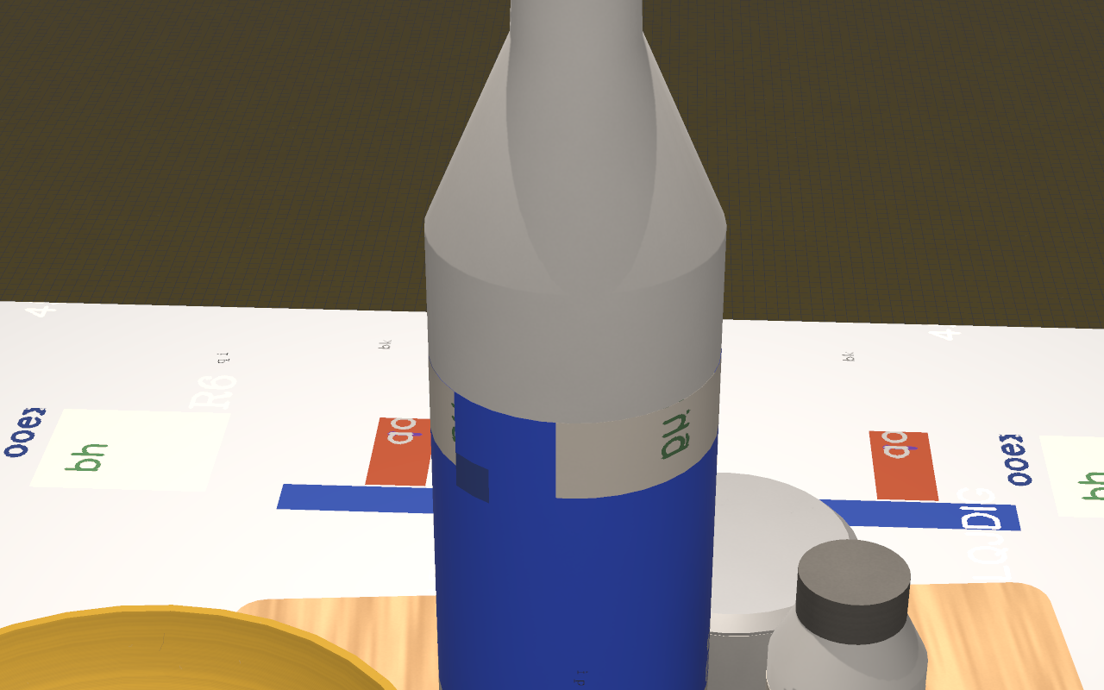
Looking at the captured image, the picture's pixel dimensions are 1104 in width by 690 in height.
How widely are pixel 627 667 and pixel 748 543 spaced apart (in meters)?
0.12

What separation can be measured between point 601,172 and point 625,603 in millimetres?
119

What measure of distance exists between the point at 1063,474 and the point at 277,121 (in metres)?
2.33

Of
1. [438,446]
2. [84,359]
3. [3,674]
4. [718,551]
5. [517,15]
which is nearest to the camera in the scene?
[517,15]

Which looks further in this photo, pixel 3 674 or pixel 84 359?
pixel 84 359

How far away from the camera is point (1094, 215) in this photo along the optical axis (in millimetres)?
2810

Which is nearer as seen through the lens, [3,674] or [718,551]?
[3,674]

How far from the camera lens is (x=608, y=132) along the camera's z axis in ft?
1.76

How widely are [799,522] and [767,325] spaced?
192 mm

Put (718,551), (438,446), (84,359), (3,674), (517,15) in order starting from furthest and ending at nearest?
(84,359) → (718,551) → (3,674) → (438,446) → (517,15)

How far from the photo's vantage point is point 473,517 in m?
0.59

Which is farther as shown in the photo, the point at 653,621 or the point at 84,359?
the point at 84,359

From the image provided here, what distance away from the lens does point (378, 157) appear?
2954mm

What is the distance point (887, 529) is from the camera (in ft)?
2.57

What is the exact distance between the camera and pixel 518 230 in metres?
0.54

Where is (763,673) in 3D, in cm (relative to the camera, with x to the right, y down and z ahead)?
(6.4, 9.9, 69.0)

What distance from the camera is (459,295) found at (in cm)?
55.6

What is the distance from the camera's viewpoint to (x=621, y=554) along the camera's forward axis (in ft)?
1.91

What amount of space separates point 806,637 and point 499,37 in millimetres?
2744

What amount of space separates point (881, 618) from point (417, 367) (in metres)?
0.32

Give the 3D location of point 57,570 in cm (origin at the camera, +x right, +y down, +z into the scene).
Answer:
(-16.5, 7.5, 76.3)

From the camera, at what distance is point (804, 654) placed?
61.0 centimetres

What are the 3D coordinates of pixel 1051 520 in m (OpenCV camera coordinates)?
(0.172, 0.061, 0.788)
